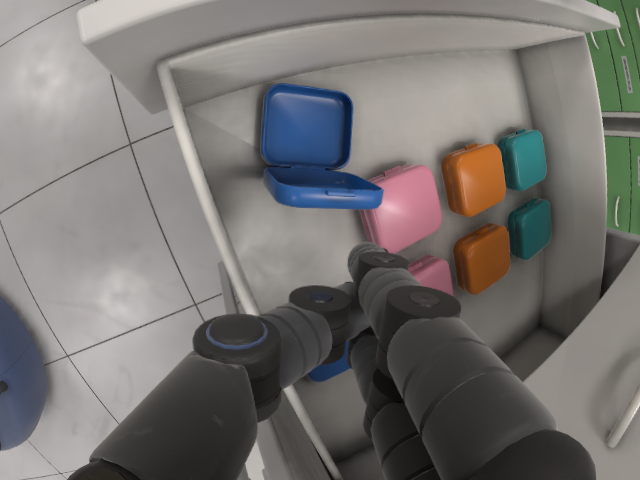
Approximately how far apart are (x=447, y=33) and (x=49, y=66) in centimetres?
88.6

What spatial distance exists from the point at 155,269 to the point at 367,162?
661mm

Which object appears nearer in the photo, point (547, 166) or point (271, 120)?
point (271, 120)

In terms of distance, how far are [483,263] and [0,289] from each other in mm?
1115

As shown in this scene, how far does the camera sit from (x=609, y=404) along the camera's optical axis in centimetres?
14.6

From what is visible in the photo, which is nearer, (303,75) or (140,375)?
(303,75)

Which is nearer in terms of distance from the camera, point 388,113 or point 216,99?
point 216,99

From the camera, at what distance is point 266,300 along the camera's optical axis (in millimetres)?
294

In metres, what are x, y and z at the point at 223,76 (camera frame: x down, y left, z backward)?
(-0.107, 0.063, -0.187)

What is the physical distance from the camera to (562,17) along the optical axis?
184 mm

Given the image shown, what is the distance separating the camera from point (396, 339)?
0.266 feet

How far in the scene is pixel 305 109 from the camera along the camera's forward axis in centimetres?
26.6

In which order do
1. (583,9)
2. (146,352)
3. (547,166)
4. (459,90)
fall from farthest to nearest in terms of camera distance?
1. (146,352)
2. (547,166)
3. (459,90)
4. (583,9)

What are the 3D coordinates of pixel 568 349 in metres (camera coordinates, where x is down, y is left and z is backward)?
(0.094, -0.214, -0.211)

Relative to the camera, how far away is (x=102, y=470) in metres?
0.038

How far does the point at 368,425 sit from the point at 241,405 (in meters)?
0.054

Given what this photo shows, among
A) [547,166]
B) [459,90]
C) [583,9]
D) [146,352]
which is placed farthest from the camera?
[146,352]

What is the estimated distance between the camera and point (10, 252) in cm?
58.4

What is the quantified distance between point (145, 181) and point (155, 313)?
344 millimetres

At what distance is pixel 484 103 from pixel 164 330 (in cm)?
87.1

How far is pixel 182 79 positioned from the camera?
0.158 metres

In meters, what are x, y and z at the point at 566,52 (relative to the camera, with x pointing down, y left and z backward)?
(-0.232, -0.305, -0.271)

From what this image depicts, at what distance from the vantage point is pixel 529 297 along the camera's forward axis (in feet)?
1.482
